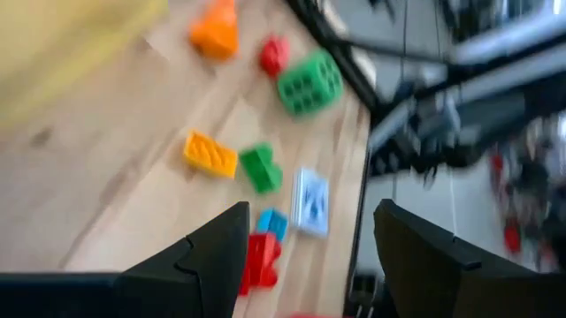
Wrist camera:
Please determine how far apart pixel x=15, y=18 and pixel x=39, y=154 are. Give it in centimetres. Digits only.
12.0

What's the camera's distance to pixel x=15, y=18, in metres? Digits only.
0.241

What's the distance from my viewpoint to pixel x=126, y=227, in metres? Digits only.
0.261

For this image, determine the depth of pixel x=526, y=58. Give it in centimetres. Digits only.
51.7

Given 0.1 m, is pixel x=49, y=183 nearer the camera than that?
nope

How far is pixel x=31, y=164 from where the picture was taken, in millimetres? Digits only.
223

